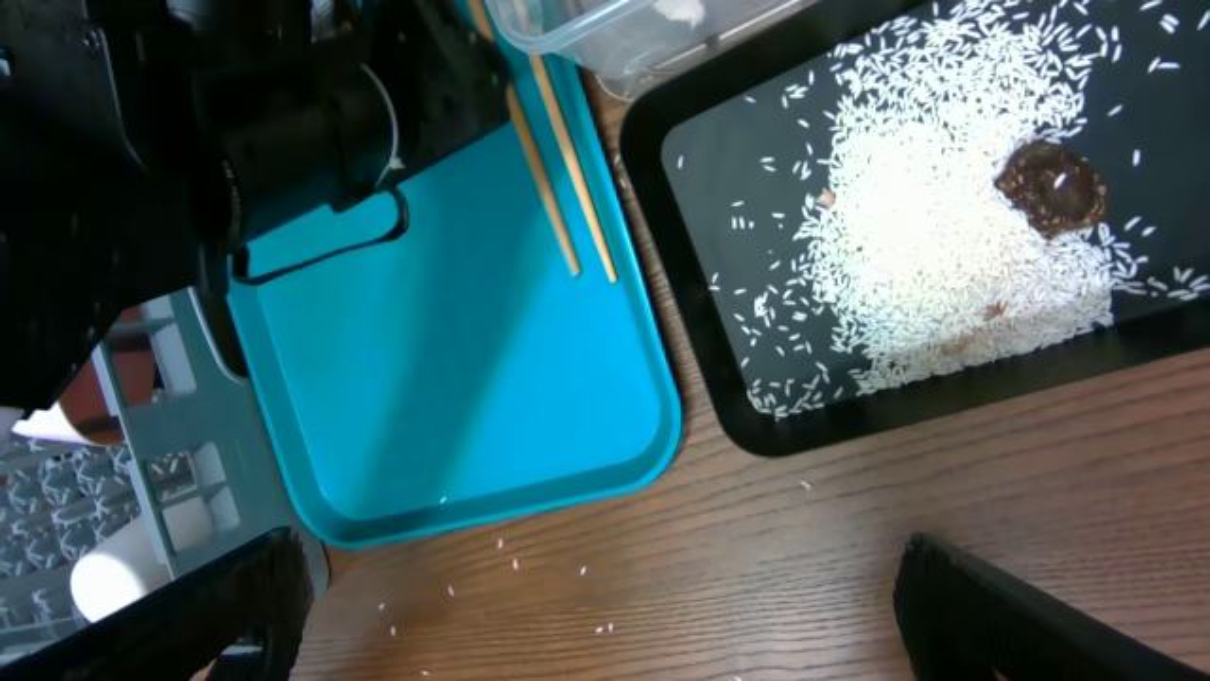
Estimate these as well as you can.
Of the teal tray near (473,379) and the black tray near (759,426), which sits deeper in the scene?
I think the teal tray.
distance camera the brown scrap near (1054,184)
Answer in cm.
Its depth is about 25.4 cm.
